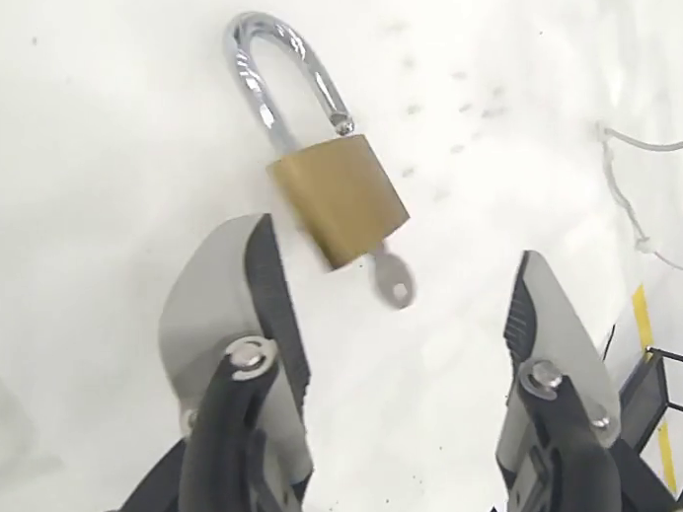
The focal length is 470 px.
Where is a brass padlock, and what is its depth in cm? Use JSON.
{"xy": [328, 177], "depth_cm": 14.7}
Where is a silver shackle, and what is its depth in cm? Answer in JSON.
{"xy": [254, 25], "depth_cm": 13.8}
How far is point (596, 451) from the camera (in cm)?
7.9
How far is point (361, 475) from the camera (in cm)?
21.3
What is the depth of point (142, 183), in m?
0.128
